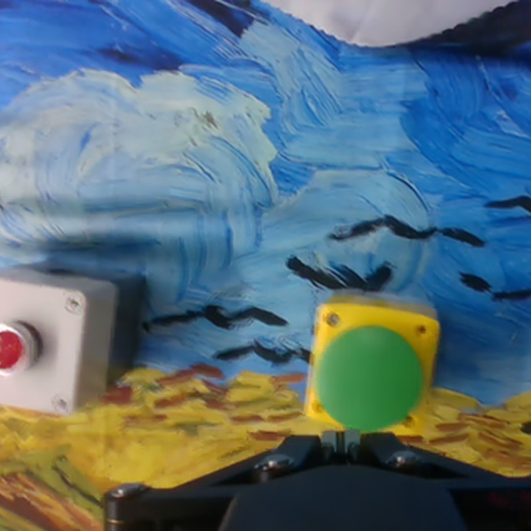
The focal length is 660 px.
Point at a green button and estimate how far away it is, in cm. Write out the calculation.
Position in the image: (369, 373)
Opposite edges: (317, 396), (420, 362)
Size in the image = sqrt((420 - 317)^2 + (396 - 362)^2) = 108 px
True size: about 5.9 cm
Distance from the camera = focal length * true size / size in the image = 660 * 5.9 / 108 = 36.1 cm
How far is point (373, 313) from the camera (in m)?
0.38
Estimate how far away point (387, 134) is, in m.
0.43
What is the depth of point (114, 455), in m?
0.47
